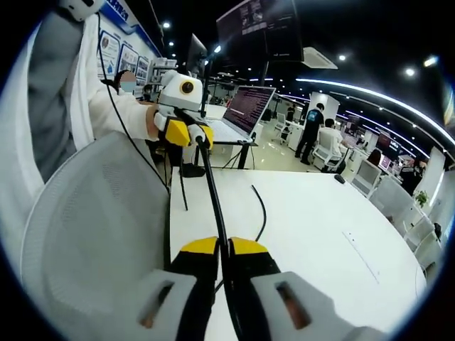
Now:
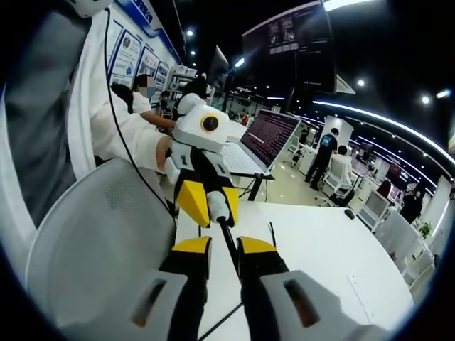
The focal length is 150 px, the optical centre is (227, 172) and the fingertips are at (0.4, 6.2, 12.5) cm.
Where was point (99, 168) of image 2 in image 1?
[97, 140]
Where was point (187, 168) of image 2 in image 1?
[172, 115]
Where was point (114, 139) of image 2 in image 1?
[108, 117]
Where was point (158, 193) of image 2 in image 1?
[150, 163]
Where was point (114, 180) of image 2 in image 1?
[111, 149]
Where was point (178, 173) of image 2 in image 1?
[165, 119]
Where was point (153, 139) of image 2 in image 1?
[142, 110]
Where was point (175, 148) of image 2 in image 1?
[161, 108]
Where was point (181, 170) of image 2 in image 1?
[167, 117]
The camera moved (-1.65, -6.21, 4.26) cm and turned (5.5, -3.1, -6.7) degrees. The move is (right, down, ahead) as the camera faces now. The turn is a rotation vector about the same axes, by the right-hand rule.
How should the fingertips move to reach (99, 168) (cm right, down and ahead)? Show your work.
Match in image 1: (97, 140)
Lens distortion: too large to triangulate
Depth by eye: about 17.1 cm
Right of the camera: about -19.9 cm
Down from the camera: about -0.5 cm
Offset = (right, down, depth) - fingertips = (-19.9, -0.5, 17.1) - (0.4, 6.2, 12.5) = (-20.3, -6.7, 4.6) cm
Between the fingers? no
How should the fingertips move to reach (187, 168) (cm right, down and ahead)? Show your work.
Match in image 1: (172, 115)
Lens distortion: too large to triangulate
Depth by eye: about 16.0 cm
Right of the camera = (x - centre x) * depth / focal length = (187 - 227) * 16.0 / 150 = -4.3 cm
Down from the camera = (y - centre y) * depth / focal length = (168 - 172) * 16.0 / 150 = -0.4 cm
Offset = (right, down, depth) - fingertips = (-4.3, -0.4, 16.0) - (0.4, 6.2, 12.5) = (-4.7, -6.6, 3.5) cm
Between the fingers? no
